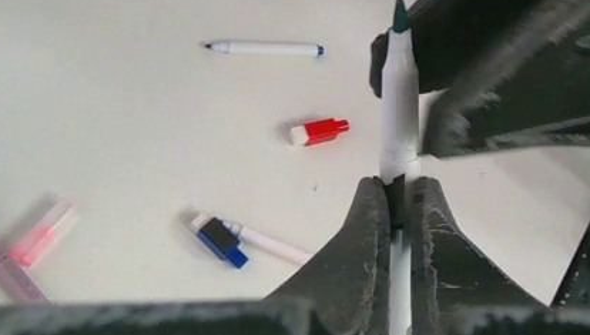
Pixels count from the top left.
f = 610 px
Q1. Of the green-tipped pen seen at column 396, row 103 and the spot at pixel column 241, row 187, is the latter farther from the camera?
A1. yes

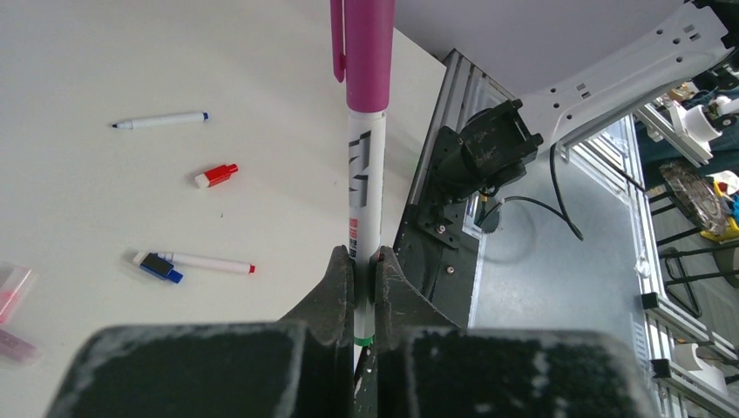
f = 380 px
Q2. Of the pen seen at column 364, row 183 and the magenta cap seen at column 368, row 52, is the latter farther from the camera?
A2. no

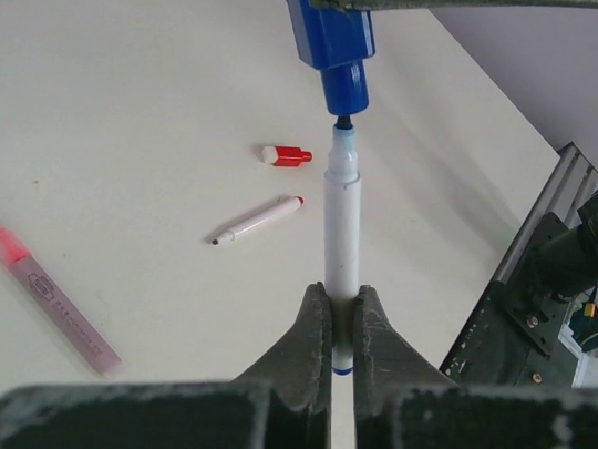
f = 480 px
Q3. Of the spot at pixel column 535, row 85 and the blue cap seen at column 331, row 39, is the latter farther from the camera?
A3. no

